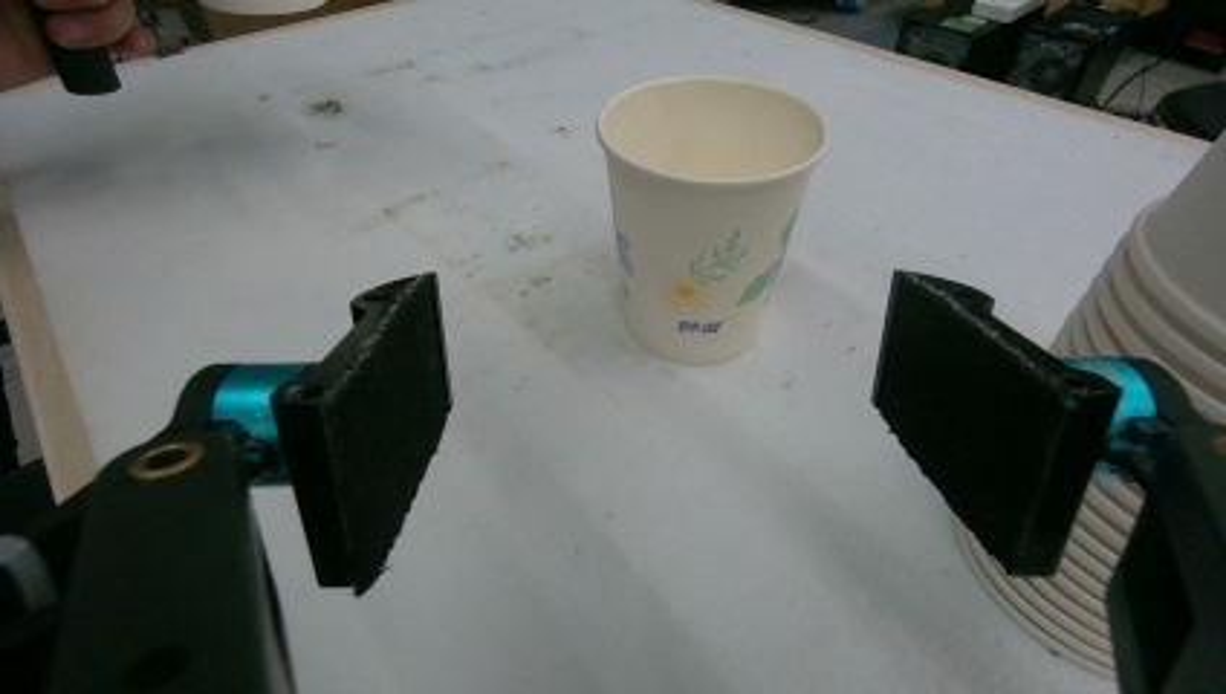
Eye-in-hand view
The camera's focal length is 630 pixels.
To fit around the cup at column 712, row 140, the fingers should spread 5.7cm.
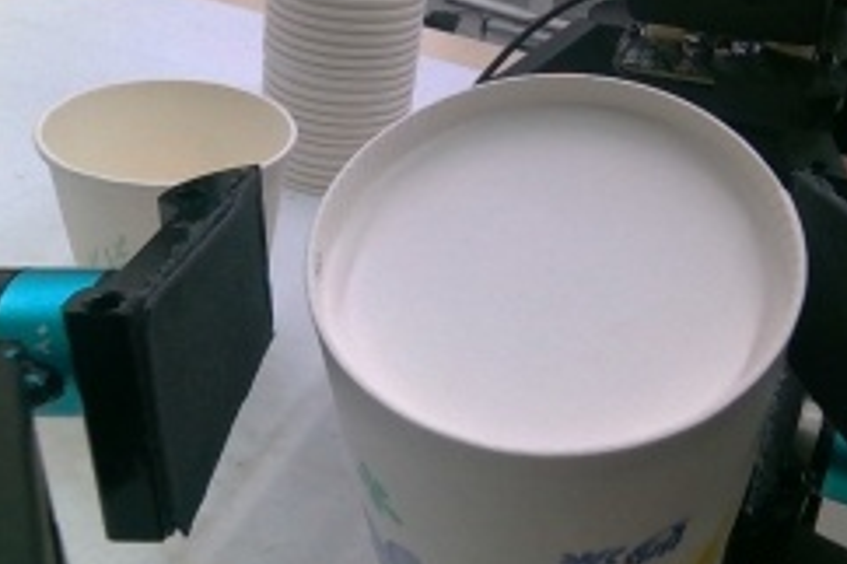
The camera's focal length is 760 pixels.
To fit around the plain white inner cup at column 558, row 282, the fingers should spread 4.8cm.
